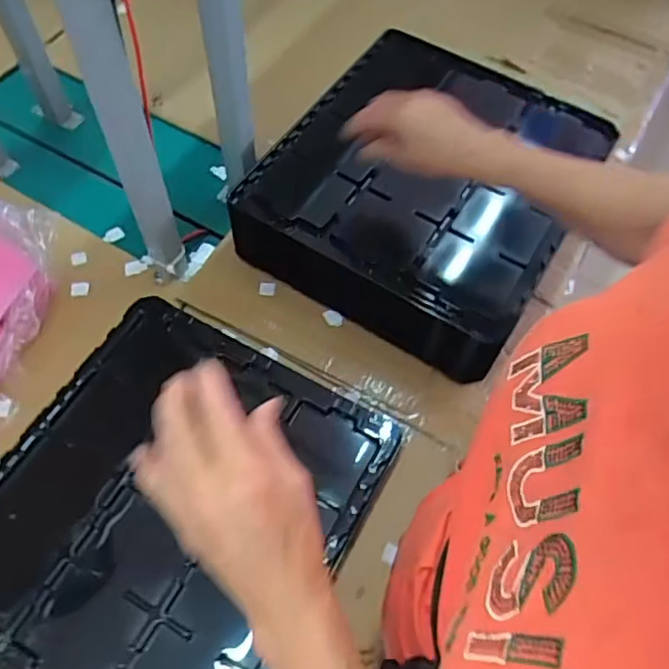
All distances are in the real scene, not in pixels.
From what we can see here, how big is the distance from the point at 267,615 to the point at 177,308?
44.3 centimetres

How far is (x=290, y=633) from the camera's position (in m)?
0.340

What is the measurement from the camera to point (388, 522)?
0.639m

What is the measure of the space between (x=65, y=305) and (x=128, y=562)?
1.119 feet

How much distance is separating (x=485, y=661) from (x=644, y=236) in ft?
1.222

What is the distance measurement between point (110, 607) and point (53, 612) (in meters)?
0.049

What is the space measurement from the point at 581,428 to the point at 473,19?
50.21 inches

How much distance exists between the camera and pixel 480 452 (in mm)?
342

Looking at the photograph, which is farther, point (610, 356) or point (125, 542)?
point (125, 542)

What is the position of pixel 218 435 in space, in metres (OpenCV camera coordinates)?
(-0.068, 0.060, 0.358)

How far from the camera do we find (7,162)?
0.842 meters

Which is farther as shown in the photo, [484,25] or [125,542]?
[484,25]

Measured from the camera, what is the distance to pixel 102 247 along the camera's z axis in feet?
2.574

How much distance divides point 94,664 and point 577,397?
19.01 inches

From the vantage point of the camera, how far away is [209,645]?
54.3 cm

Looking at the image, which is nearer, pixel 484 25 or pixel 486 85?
pixel 486 85

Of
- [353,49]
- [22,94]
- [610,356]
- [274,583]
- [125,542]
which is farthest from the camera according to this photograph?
[353,49]

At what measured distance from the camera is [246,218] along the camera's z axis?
0.683 m

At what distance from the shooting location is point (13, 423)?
649 millimetres

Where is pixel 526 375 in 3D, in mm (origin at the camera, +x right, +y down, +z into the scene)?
(99, 21, 312)

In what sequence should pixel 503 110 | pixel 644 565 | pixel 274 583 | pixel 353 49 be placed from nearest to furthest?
pixel 644 565 < pixel 274 583 < pixel 503 110 < pixel 353 49

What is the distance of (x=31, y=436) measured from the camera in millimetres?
627

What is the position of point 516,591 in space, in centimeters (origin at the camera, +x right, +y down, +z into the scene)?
(7.5, 10.6, 25.1)
